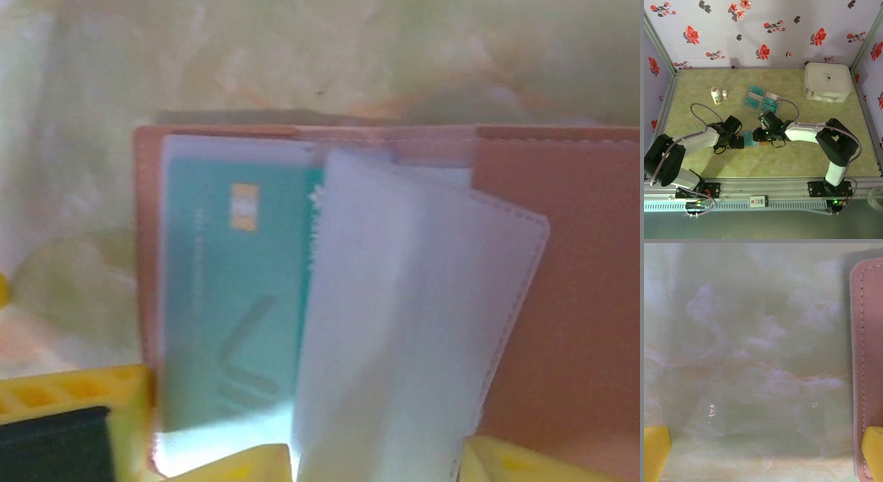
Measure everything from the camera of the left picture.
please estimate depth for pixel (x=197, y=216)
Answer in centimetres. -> Depth: 13.9 centimetres.
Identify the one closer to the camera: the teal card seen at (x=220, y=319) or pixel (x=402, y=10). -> The nearer one is pixel (x=402, y=10).
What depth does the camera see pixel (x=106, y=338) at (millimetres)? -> 181 millimetres from the camera.
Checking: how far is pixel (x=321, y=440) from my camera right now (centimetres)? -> Pixel (x=321, y=440) sits about 11.5 centimetres away.
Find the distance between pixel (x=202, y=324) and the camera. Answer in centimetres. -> Looks like 14.2 centimetres.
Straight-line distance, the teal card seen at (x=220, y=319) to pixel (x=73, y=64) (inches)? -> It's about 4.3 inches.
